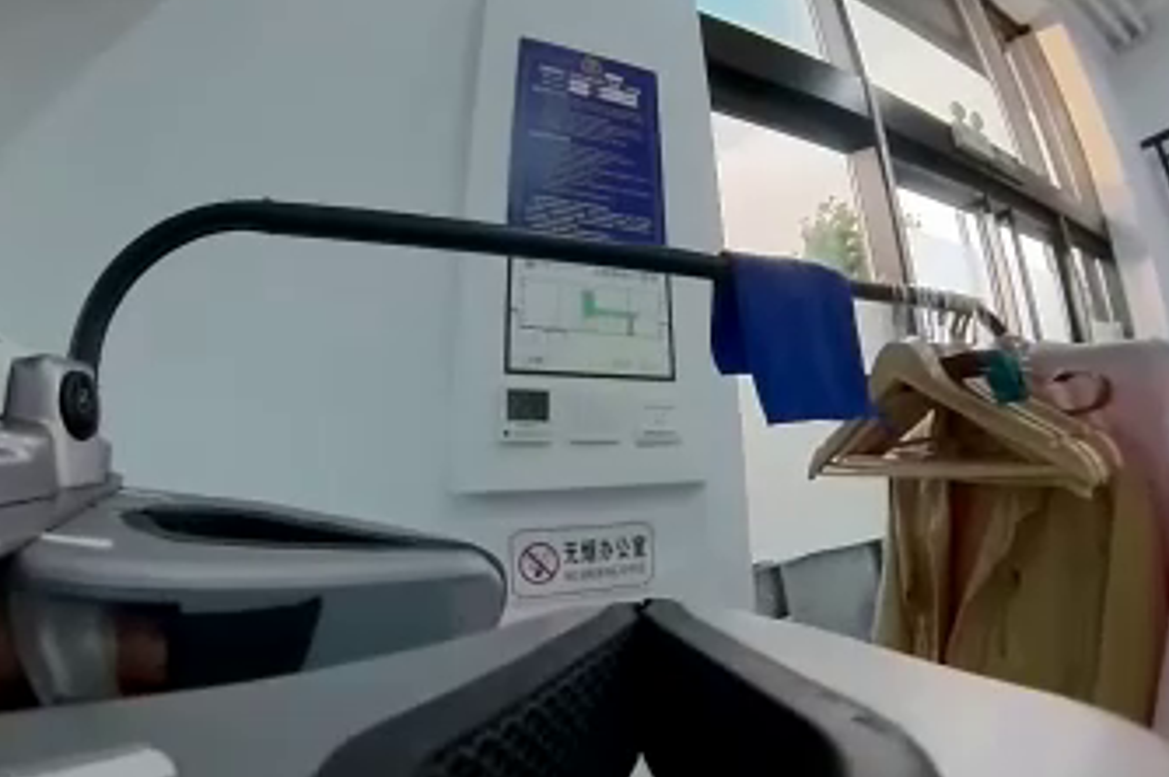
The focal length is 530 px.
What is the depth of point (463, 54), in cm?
90.8
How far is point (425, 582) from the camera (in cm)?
11.2
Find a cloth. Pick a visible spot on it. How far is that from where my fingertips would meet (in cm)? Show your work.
Where the fingertips would meet: at (617, 595), depth ≈ 10.7 cm
Cloth: at (792, 337), depth ≈ 48.3 cm
Ahead = object depth - fingertip depth = 48.3 - 10.7 = 37.6 cm
Right of the fingertips ≈ 14.0 cm
Down from the fingertips ≈ -6.2 cm
Straight-line distance = √(ahead² + right² + down²) = √(37.6² + 14.0² + (-6.2)²) = 40.6 cm
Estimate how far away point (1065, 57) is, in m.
3.160
